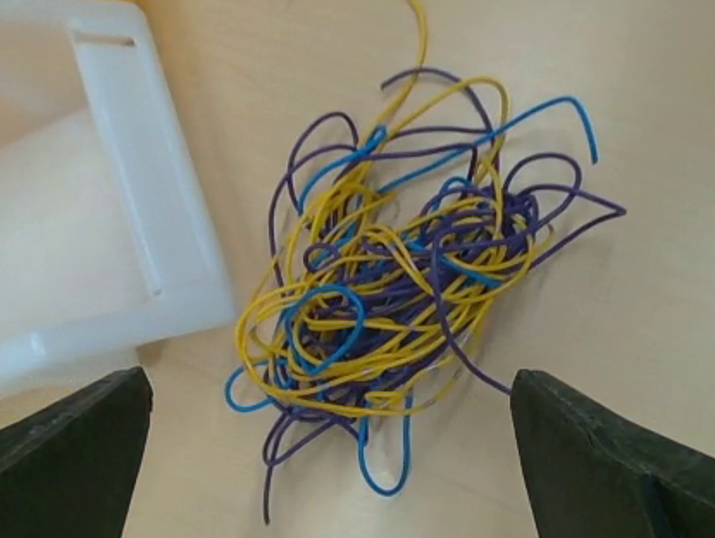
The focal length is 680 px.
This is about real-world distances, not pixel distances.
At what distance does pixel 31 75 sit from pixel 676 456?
0.783 ft

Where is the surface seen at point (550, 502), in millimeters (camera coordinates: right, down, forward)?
(35, 43, 120)

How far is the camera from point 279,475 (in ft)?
0.798

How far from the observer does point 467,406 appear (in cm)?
23.4

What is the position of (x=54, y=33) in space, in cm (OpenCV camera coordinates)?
(-10.1, -7.8, 22.7)

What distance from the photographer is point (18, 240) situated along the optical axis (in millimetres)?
270

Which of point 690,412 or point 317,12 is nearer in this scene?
point 690,412

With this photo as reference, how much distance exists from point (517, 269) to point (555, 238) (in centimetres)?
3.8

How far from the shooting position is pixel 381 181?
250 mm

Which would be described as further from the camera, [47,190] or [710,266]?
[47,190]

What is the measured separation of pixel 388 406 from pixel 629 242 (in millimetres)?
99

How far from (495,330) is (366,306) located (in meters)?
0.055

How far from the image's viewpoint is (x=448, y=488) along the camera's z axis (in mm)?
231

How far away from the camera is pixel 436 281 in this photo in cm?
19.4

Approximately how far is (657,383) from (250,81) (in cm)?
18.4

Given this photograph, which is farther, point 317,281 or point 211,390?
point 211,390

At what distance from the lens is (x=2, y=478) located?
0.087 metres

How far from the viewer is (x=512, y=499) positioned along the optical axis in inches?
8.93

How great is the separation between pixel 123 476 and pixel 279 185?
0.472 ft

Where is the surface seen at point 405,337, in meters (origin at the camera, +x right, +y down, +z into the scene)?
(0.015, 0.021, 0.207)

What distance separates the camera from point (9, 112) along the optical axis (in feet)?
0.846
